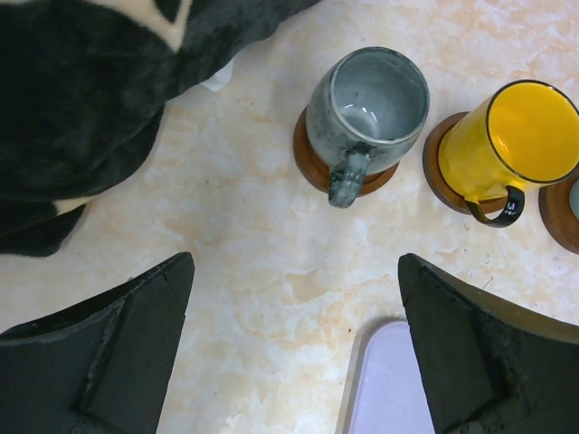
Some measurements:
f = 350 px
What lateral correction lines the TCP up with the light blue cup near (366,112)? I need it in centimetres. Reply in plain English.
Centering the tool tip on the light blue cup near (366,112) calls for a sideways translation of 6.8 cm right.
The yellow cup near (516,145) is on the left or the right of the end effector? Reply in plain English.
In this image, the yellow cup near (516,145) sits on the gripper's right.
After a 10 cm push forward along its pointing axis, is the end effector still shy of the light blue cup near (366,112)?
yep
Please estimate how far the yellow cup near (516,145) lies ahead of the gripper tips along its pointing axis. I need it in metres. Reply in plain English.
Measured along the approach axis, the fingertips are short of the yellow cup near (516,145) by 0.189 m.
